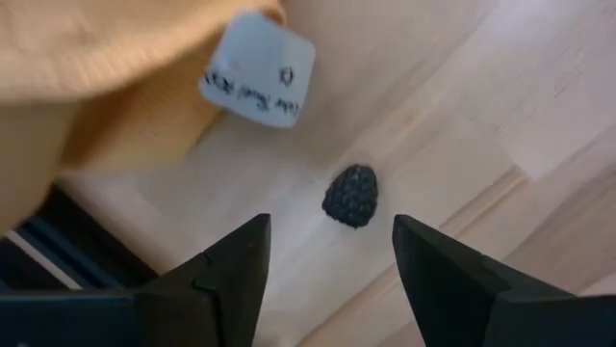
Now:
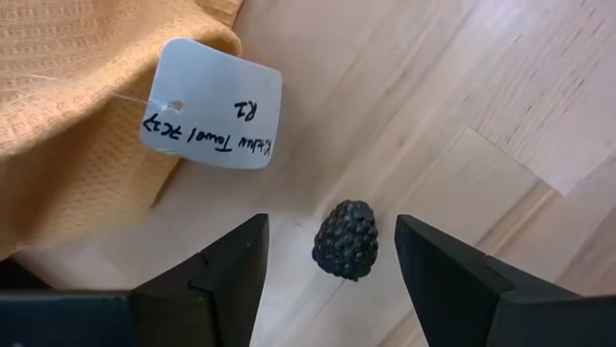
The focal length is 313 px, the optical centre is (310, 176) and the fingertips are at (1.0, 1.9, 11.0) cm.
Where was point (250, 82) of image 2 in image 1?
[293, 54]
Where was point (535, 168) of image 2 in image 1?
[514, 155]
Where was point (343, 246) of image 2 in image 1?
[349, 199]
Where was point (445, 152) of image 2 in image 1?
[442, 134]
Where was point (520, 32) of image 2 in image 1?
[524, 37]
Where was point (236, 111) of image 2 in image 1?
[279, 76]
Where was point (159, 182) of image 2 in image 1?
[199, 128]
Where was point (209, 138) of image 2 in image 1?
[254, 96]
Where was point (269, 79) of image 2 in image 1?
[305, 52]
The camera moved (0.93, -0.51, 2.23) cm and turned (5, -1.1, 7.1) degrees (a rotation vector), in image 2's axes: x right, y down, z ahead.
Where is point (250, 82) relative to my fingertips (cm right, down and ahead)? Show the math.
Match in image 1: (293, 54)
Lens distortion: small
Corrected for the turn = (293, 54) rotated by (-5, 1.1, -7.1) degrees = (287, 87)
Parallax in x = 287 − 250 = 37 px
Pixels from centre = 287 − 310 = -23 px
Depth = (focal length × move right − pixels from centre × move ahead) / parallax = (313 × 0.93 − (-23) × 2.23) / 37 = (291.09 − (-51.29)) / 37 = 342.38 / 37 = 9.3 cm
Right of the camera = (x − centre x) × depth / focal length = (250 − 310) × 9.3 / 313 = -1.8 cm
Down from the camera = (y − centre y) × depth / focal length = (82 − 176) × 9.3 / 313 = -2.8 cm
Offset = (right, down, depth) − fingertips = (-1.8, -2.8, 9.3) − (1.0, 1.9, 11.0) = (-2.8, -4.7, -1.7) cm
Between the fingers? no
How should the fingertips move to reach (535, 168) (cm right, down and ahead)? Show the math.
Match in image 1: (514, 155)
Lens distortion: small
Corrected for the turn = (514, 155) rotated by (-5, 1.1, -7.1) degrees = (519, 157)
Parallax in x = 519 − 535 = -16 px
Pixels from centre = 519 − 310 = 209 px
Depth = (focal length × move right − pixels from centre × move ahead) / parallax = (313 × 0.93 − 209 × 2.23) / (-16) = (291.09 − 466.07) / (-16) = -174.98 / (-16) = 10.9 cm
Right of the camera = (x − centre x) × depth / focal length = (535 − 310) × 10.9 / 313 = 7.8 cm
Down from the camera = (y − centre y) × depth / focal length = (168 − 176) × 10.9 / 313 = -0.3 cm
Offset = (right, down, depth) − fingertips = (7.8, -0.3, 10.9) − (1.0, 1.9, 11.0) = (6.8, -2.2, -0.1) cm
Between the fingers? no
